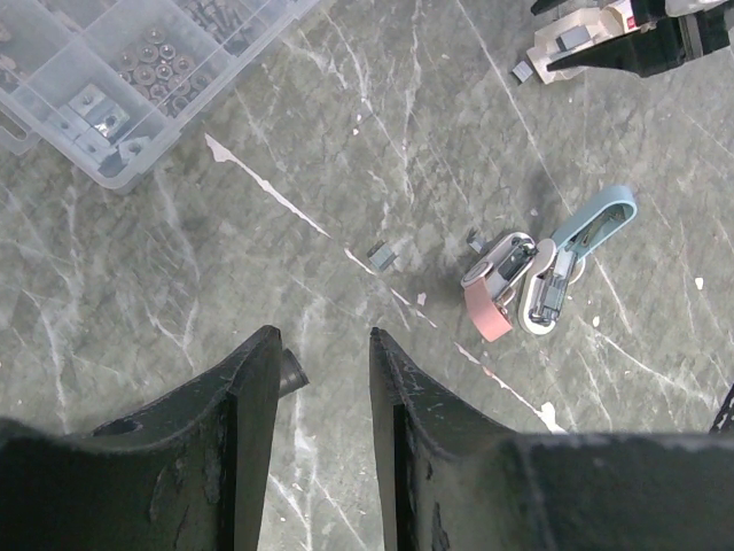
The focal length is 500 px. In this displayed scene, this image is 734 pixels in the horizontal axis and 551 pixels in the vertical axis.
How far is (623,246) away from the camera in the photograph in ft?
1.293

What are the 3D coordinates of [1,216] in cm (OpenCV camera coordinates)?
(-20.8, -3.4, 27.0)

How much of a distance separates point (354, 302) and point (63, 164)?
195mm

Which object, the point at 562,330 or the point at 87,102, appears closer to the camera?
the point at 87,102

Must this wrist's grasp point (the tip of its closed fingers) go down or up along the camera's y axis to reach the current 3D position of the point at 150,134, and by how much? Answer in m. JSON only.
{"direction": "up", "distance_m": 0.095}

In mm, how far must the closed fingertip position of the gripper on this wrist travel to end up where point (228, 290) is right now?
171

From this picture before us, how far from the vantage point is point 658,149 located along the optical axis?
41.4cm

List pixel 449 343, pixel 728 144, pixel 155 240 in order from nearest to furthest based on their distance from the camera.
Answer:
pixel 155 240 → pixel 449 343 → pixel 728 144

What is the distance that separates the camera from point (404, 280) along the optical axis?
33.8cm

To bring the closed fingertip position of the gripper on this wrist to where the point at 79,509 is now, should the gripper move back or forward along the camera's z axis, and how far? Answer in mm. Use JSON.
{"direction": "back", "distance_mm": 107}

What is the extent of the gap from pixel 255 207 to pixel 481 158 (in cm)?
16.8

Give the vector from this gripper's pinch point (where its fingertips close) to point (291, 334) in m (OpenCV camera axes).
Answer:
(-0.035, 0.019, 0.163)

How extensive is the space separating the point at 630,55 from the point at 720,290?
0.832ft

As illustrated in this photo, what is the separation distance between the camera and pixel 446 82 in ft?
1.190

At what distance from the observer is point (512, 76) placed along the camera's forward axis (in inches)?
14.98

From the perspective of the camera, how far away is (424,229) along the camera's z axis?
1.135ft

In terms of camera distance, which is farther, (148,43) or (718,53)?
(718,53)

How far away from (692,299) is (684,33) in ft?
0.805

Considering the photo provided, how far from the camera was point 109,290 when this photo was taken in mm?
283

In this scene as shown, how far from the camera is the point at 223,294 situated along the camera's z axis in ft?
0.991

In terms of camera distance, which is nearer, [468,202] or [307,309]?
[307,309]

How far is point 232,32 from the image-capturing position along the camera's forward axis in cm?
28.0

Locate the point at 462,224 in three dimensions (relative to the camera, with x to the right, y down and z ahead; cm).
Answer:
(6.7, -3.6, 35.5)

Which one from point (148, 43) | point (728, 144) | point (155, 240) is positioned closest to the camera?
point (148, 43)

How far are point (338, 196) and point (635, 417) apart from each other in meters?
0.279

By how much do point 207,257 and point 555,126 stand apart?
27.8 cm

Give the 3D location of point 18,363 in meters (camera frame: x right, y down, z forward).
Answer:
(-0.195, 0.049, 0.266)
